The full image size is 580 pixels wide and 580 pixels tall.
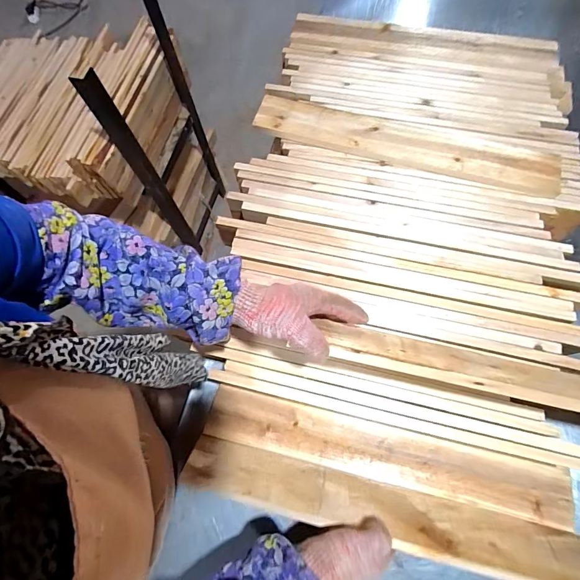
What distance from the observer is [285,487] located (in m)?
0.465

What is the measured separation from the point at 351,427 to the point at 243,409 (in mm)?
160

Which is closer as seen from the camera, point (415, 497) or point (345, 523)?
point (345, 523)

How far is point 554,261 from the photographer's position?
0.512 m

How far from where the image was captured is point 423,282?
520 mm

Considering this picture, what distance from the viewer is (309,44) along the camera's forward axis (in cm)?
69.8

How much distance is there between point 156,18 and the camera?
899 millimetres

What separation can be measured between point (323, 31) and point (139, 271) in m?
0.633

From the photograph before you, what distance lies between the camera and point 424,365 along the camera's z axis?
15.47 inches

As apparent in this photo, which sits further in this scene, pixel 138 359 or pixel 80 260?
pixel 80 260

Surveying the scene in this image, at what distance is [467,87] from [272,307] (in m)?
0.573

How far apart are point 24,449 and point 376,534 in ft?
1.252

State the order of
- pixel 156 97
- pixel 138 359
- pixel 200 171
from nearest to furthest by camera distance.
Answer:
pixel 138 359 < pixel 156 97 < pixel 200 171

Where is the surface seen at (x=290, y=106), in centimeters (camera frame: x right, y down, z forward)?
(0.2, -32.6, 63.4)

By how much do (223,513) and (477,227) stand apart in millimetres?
560

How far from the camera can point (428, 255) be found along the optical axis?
533mm

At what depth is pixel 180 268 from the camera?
1.273 ft

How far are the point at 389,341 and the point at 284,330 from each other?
0.468ft

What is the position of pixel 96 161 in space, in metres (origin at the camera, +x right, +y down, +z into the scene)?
(-0.486, -0.323, 0.894)

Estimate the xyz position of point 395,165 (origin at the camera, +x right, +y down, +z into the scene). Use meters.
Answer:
(0.175, -0.206, 0.590)

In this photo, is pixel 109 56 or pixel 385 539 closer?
pixel 385 539

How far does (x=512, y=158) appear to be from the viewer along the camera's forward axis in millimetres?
578

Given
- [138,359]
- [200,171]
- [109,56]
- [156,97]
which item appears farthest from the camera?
[200,171]
